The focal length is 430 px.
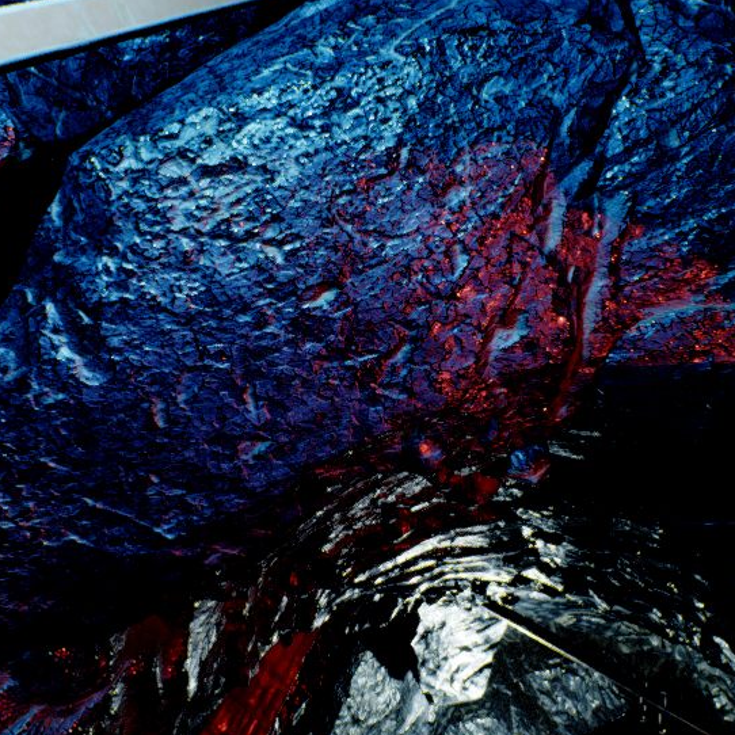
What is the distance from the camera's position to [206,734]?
406cm

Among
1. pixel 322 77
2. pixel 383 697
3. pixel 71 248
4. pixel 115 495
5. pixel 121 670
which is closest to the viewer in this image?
pixel 322 77

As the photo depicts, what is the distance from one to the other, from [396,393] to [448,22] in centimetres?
133

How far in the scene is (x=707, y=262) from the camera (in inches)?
66.8

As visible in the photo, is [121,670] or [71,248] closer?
[71,248]

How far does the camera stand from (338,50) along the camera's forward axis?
4.81 feet

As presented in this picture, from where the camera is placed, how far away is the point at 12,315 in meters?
1.71

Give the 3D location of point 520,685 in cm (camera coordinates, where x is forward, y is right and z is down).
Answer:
(1318, 465, 966)

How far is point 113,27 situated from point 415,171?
1049 millimetres

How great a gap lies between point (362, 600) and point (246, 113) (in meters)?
6.11

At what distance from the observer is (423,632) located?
338 inches

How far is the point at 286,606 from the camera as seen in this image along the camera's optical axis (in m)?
3.69

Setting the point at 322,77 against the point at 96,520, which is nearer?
the point at 322,77

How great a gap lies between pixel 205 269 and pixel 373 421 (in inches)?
35.0

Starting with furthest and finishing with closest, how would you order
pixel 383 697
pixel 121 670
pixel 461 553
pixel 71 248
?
pixel 383 697
pixel 461 553
pixel 121 670
pixel 71 248

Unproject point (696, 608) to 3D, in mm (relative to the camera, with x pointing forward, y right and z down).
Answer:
(4007, 3076, 2249)

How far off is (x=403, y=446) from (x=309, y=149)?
4.10 feet

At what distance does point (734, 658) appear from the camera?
4003 mm

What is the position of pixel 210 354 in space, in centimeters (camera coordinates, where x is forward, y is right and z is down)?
(171, -61, -5)

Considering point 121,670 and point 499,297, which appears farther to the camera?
point 121,670

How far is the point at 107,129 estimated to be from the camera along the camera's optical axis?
61.6 inches

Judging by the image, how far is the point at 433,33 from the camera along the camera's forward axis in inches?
56.1

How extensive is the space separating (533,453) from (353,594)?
3234 mm
